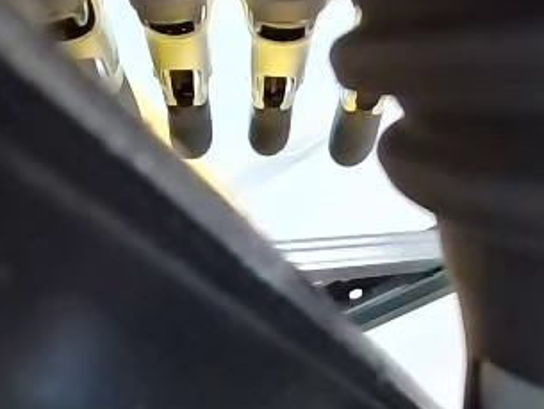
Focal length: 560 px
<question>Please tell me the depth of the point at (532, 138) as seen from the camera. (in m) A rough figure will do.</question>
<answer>0.06 m</answer>
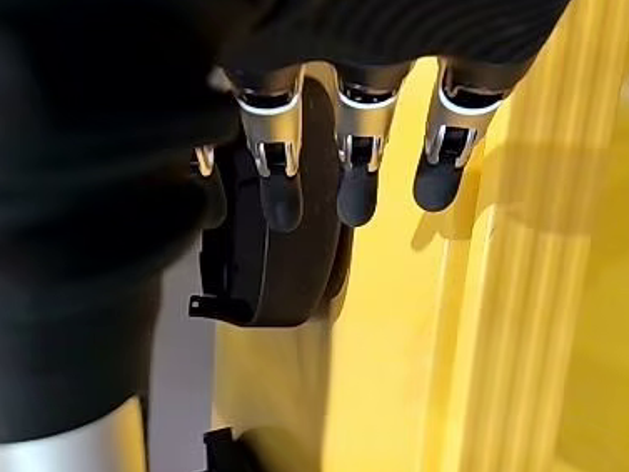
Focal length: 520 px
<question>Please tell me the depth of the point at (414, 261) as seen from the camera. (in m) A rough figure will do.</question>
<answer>0.19 m</answer>
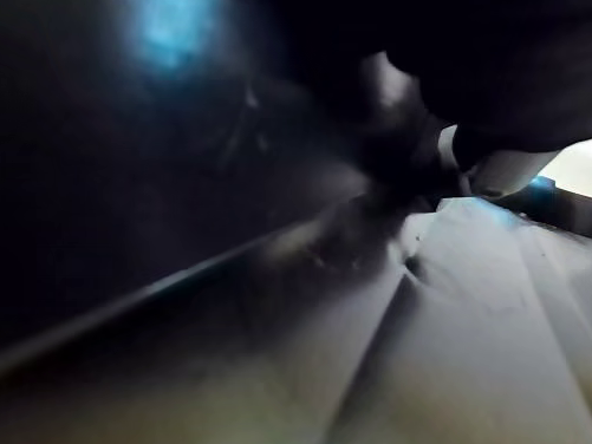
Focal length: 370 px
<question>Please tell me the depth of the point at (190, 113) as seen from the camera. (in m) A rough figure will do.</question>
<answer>0.06 m</answer>
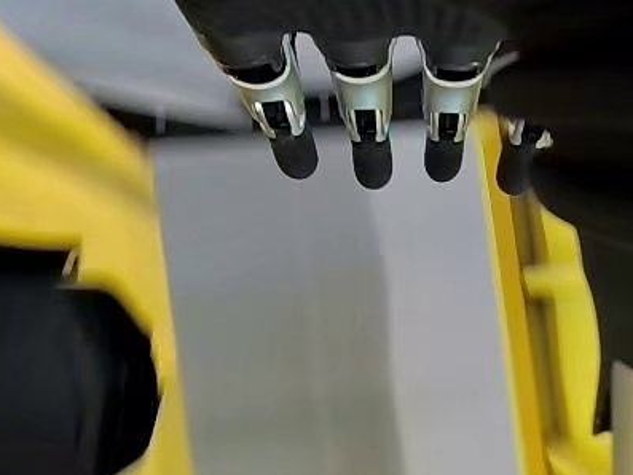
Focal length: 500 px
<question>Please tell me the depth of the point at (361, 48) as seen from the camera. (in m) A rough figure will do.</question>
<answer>0.13 m</answer>
